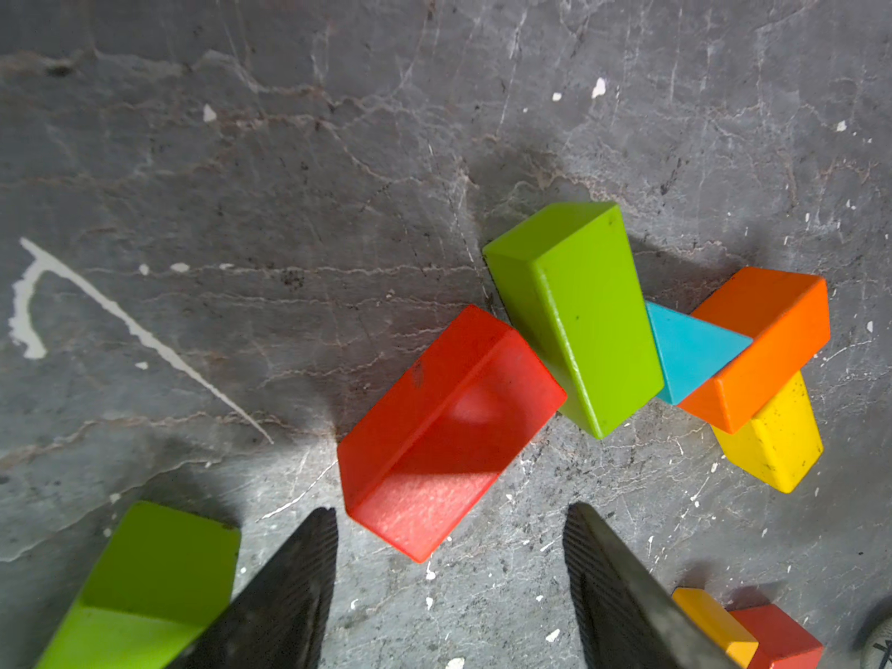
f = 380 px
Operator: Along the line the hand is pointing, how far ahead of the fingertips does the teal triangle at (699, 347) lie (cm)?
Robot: Around 4.2cm forward.
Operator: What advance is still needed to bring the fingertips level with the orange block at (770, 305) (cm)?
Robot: 6.5cm or so.
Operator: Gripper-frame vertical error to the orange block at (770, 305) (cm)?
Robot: Go 3.1cm up.
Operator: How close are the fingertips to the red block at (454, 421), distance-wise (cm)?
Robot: roughly 2.8cm
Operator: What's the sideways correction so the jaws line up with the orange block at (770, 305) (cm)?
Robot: Roughly 11.9cm right.
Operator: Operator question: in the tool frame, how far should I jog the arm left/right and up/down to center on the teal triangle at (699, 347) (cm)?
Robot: Go 8.0cm right and 2.7cm up.
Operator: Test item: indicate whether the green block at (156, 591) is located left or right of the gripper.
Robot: Confirmed: left.
